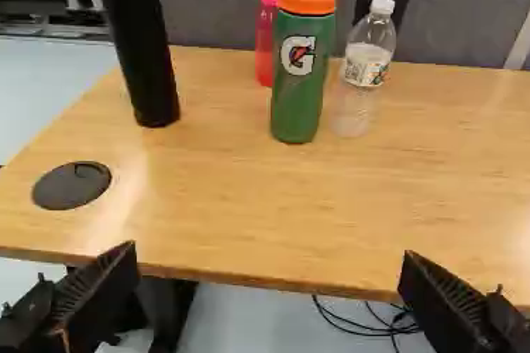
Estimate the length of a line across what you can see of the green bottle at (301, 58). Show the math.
Actual size ≈ 7.0 cm
Edge pixels: (273, 58), (328, 59)
Apparent size = √((328 - 273)² + (59 - 58)²) = 55 px
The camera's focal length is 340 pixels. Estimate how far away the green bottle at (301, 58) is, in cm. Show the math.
Distance from the camera = focal length × actual size / apparent size = 340 × 7.0 / 55 = 43.3 cm
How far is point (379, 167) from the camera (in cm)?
46.7
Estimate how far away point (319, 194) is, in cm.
41.9
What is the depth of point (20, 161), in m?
0.444
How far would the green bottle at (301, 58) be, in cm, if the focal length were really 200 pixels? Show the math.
Distance from the camera = focal length × actual size / apparent size = 200 × 7.0 / 55 = 25.5 cm
